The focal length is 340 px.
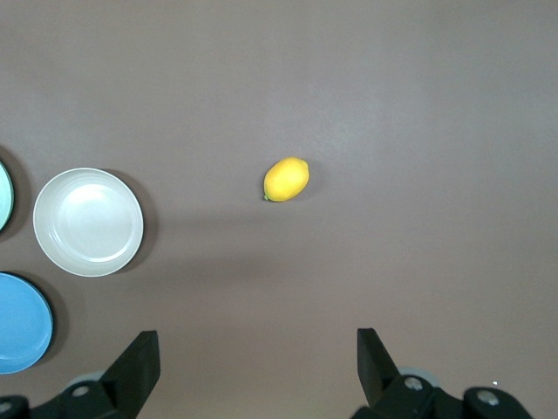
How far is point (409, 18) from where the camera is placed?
57.2cm

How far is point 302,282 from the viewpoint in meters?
0.627

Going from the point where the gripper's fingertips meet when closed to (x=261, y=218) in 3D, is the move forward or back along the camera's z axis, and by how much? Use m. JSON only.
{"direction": "forward", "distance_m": 0.451}

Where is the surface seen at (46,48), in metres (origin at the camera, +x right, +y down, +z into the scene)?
(-0.410, -0.284, 0.585)

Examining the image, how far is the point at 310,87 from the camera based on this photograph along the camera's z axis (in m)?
0.587

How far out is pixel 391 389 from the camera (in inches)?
4.08

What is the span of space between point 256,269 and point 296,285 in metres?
0.081

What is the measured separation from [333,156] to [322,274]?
21.6 cm

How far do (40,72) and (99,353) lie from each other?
0.529m

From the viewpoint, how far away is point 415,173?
1.973 ft

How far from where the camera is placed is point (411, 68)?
1.906 ft

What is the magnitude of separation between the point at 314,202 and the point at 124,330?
0.436 m

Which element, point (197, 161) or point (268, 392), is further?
point (268, 392)

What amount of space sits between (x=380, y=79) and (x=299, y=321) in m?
0.461

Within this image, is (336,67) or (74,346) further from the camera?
(74,346)

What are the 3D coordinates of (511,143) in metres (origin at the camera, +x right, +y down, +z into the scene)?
(0.409, -0.119, 0.593)

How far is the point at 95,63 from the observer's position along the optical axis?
58.7 cm

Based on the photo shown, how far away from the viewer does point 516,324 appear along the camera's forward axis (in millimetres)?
632

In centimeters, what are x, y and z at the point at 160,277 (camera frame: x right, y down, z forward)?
(-22.5, 12.4, 62.9)

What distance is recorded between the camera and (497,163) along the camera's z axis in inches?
23.52

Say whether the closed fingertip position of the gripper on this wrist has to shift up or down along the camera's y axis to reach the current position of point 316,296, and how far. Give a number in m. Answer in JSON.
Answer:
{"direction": "down", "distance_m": 0.100}

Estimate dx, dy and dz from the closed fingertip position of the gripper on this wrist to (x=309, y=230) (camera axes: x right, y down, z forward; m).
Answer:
(0.062, -0.023, 0.452)

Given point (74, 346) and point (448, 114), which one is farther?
point (74, 346)

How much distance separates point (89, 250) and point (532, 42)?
86.0cm

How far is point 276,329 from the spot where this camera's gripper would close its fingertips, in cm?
50.2
